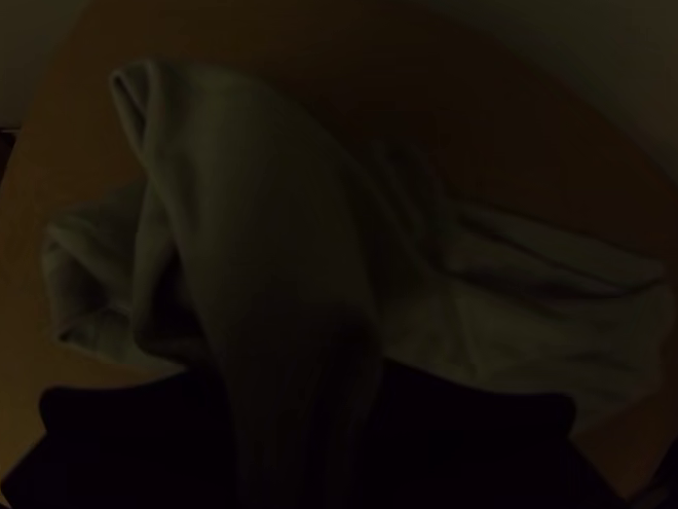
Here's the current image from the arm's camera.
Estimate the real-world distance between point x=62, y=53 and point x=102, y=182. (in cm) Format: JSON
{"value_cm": 12.6}
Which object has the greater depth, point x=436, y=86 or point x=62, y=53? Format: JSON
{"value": "point x=436, y=86"}
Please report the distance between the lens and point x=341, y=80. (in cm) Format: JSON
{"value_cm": 23.3}
